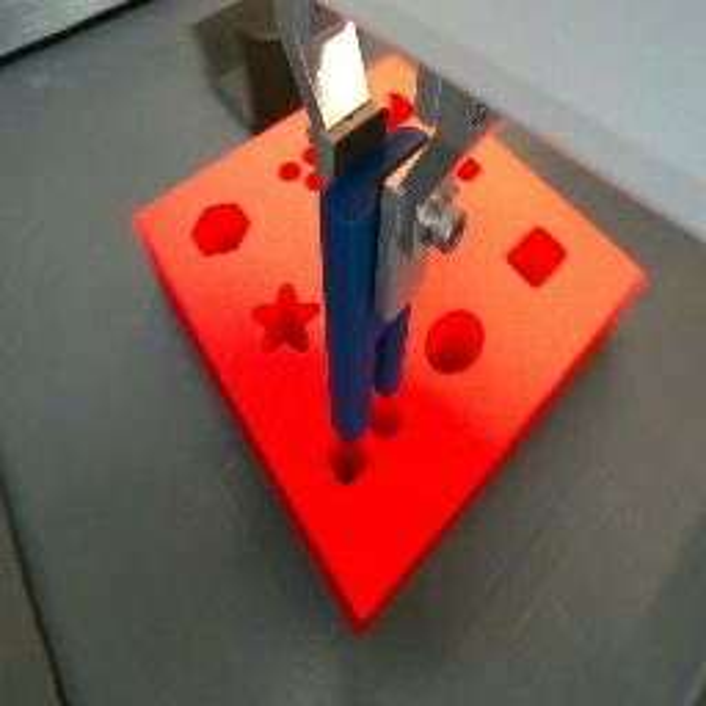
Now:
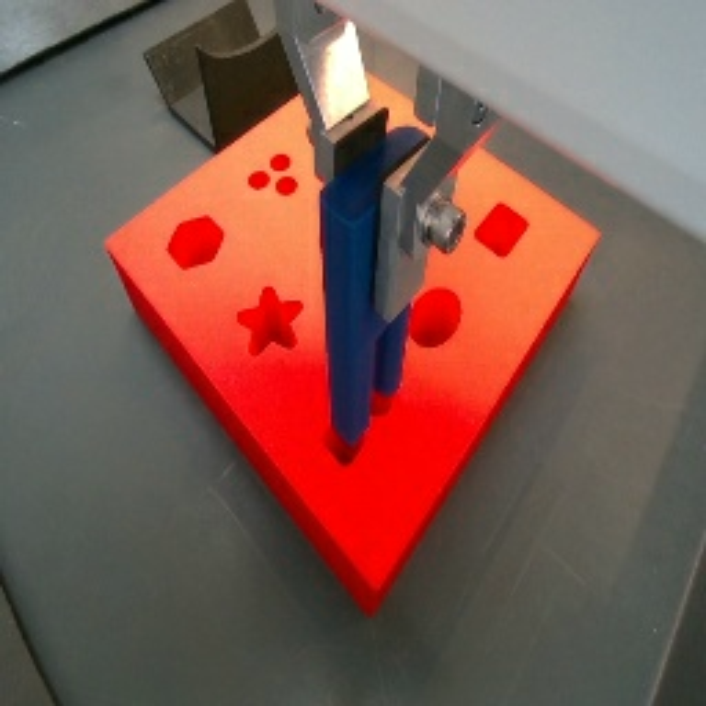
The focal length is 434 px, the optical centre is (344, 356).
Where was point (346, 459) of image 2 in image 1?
[346, 477]
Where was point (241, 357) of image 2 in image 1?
[253, 353]
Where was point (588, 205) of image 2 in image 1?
[638, 237]
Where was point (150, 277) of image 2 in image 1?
[173, 258]
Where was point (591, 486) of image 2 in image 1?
[607, 543]
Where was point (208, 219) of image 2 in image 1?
[235, 206]
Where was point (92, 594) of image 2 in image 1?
[94, 561]
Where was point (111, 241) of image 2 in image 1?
[140, 217]
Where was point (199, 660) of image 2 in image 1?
[188, 646]
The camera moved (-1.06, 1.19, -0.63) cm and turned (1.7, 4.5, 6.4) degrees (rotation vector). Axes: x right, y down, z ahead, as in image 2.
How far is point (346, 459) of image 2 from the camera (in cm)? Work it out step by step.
In image 1: (346, 477)
Lens distortion: small, but non-square pixels can throw off triangulation
Depth ≈ 22.1 cm
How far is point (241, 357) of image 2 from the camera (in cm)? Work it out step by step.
In image 1: (253, 353)
Lens distortion: small
With the camera's turn undone = (253, 353) rotated by (-1.7, -4.5, -6.4) degrees = (218, 378)
Disparity in x = 218 - 241 = -23 px
Pixels from centre = 218 - 344 = -126 px
Depth = (focal length * move right - pixels from centre * move ahead) / disparity = (434 * (-1.06) - (-126) * (-0.63)) / (-23) = (-460.04 - 79.38) / (-23) = -539.42 / (-23) = 23.5 cm
